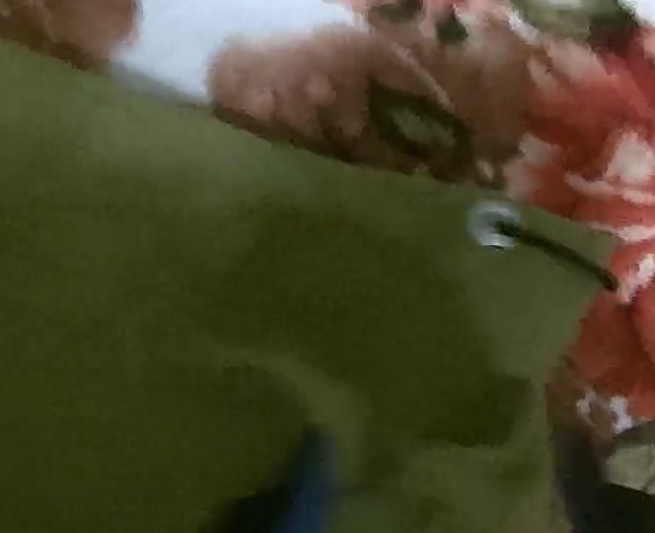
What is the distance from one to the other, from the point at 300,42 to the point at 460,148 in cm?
6.3

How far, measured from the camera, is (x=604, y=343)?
0.160 m

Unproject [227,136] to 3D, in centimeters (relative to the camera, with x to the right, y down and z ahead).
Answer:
(-2.5, -3.2, 15.1)

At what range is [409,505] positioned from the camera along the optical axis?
0.398ft

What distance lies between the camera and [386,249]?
0.144 m

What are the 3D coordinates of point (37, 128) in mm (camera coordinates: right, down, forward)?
(-72, -33, 138)

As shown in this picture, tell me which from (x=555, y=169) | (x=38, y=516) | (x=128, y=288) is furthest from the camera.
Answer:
(x=555, y=169)

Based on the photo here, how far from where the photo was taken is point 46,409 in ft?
0.397

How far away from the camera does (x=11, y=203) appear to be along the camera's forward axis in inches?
5.28

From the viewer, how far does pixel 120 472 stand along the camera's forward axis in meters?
0.118

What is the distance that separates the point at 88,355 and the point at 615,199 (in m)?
0.152

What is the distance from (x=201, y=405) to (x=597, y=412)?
10.3 cm

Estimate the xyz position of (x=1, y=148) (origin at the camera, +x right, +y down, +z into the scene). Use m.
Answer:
(-0.081, -0.029, 0.135)

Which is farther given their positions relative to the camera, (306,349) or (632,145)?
(632,145)

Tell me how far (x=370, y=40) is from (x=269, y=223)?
0.086m

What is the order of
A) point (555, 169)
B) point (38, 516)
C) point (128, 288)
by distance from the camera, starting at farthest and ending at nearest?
point (555, 169)
point (128, 288)
point (38, 516)

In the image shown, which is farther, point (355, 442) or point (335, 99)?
point (335, 99)

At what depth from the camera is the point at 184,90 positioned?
187 mm

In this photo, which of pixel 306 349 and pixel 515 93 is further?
pixel 515 93

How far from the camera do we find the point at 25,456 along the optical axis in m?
0.117

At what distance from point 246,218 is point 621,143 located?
4.85 inches

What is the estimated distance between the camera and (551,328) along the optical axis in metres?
0.137

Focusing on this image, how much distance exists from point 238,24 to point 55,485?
15.0 centimetres
